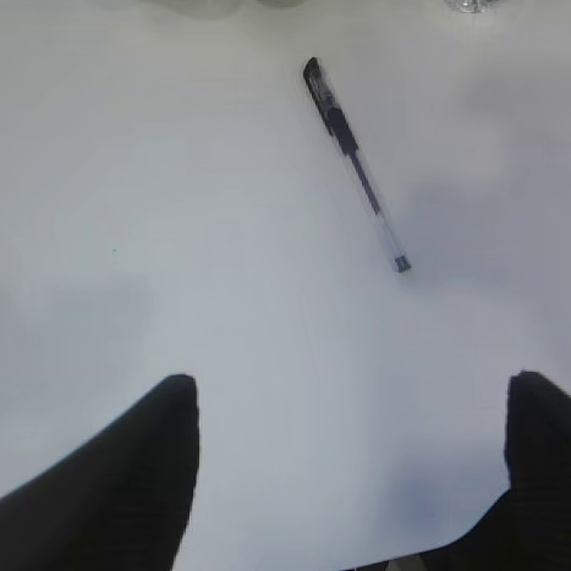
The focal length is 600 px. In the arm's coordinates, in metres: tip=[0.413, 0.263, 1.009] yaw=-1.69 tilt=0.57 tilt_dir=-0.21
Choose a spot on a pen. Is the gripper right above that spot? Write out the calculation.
Pen: pixel (330, 111)
Where the gripper would land: (322, 392)
Gap right in the picture ≈ 0.001 m
Gap up in the picture ≈ 0.175 m
Picture right, in the arm's axes = (cos(yaw), sin(yaw)) = (cos(-1.69), sin(-1.69)) = (-0.119, -0.993)
Picture up, in the arm's axes = (-sin(yaw), cos(yaw)) = (0.993, -0.119)
Move = gap right · picture right + gap up · picture up = 0.001 · (-0.119, -0.993) + 0.175 · (0.993, -0.119) = (0.174, -0.022) m
Target = tip + move = (0.413, 0.263) + (0.174, -0.022) = (0.587, 0.241) m
Length of the move = √(0.174² + (-0.022)²) = 0.175 m
Lined up (within 0.02 m)? 0.175 ≥ 0.02, so no
